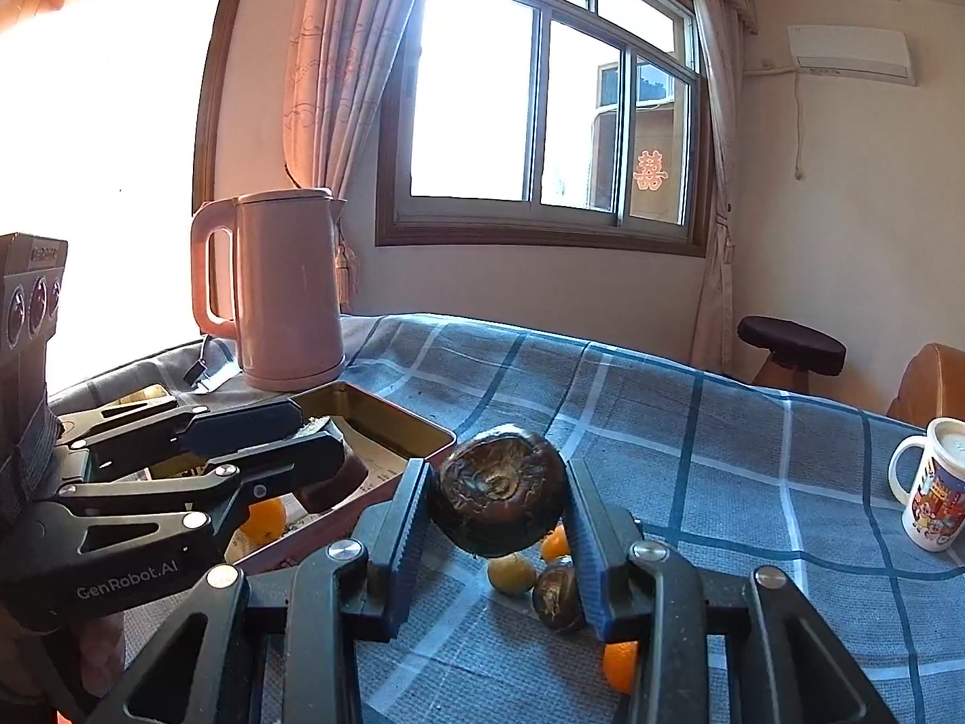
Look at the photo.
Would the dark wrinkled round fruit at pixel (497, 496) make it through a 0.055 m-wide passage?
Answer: Yes.
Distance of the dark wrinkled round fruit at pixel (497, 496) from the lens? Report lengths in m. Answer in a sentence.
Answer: In this image, the depth of the dark wrinkled round fruit at pixel (497, 496) is roughly 0.10 m.
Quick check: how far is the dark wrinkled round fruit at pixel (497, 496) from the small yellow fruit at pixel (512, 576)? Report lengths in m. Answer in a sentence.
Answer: The Euclidean distance from the dark wrinkled round fruit at pixel (497, 496) to the small yellow fruit at pixel (512, 576) measures 0.13 m.
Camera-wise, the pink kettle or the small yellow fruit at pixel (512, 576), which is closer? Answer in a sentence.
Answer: Of the two, the pink kettle and the small yellow fruit at pixel (512, 576), the one nearest the camera is the small yellow fruit.
